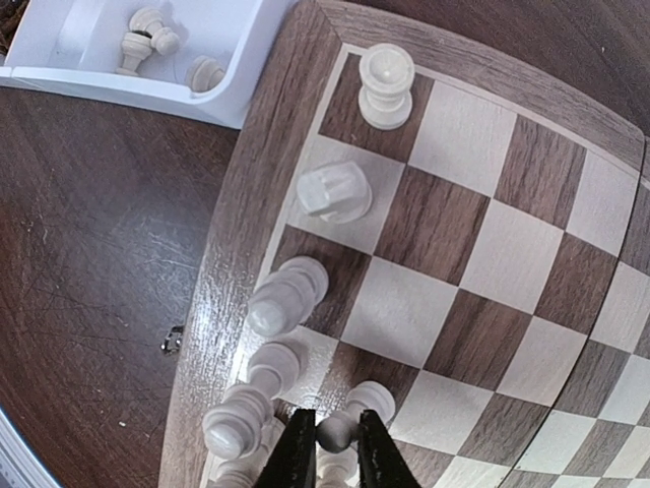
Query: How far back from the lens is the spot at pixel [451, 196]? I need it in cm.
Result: I'd estimate 10.3 cm.
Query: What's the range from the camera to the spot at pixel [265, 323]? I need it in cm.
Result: Close to 7.1 cm.
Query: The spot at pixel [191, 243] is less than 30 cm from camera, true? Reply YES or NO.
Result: YES
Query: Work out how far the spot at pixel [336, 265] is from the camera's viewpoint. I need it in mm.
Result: Its depth is about 110 mm.
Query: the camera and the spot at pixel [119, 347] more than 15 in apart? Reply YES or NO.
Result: NO
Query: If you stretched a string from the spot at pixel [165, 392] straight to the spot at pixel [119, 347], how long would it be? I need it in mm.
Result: Just about 35 mm.
